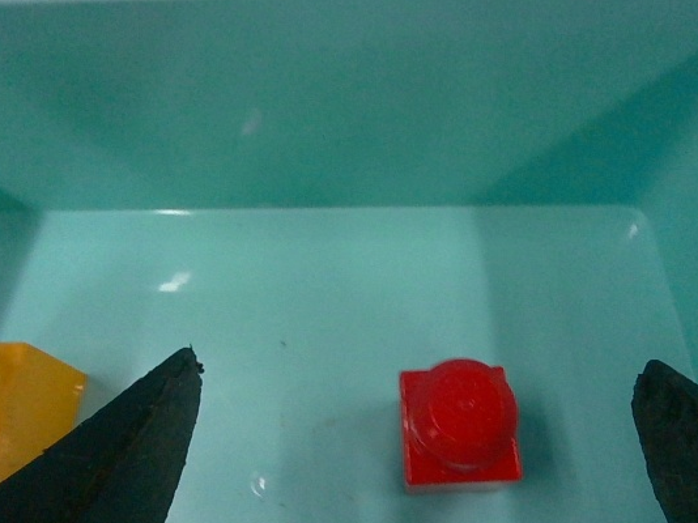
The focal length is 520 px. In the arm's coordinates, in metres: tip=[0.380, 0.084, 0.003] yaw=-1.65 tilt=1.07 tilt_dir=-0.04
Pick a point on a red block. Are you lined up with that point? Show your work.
Red block: at (460, 425)
Going straight down, the gripper lands at: (416, 409)
Error right in the image ≈ 0.010 m
Error up in the image ≈ -0.004 m
Image right, in the arm's axes = (cos(yaw), sin(yaw)) = (cos(-1.65), sin(-1.65)) = (-0.079, -0.997)
Image up, in the arm's axes = (-sin(yaw), cos(yaw)) = (0.997, -0.079)
Move = error right · image right + error up · image up = 0.010 · (-0.079, -0.997) + (-0.004) · (0.997, -0.079) = (-0.005, -0.010) m
Goal = tip + move = (0.380, 0.084) + (-0.005, -0.010) = (0.375, 0.074) m
Length of the move = √((-0.005)² + (-0.010)²) = 0.011 m
Lined up (within 0.02 m)? 0.011 < 0.02, so yes
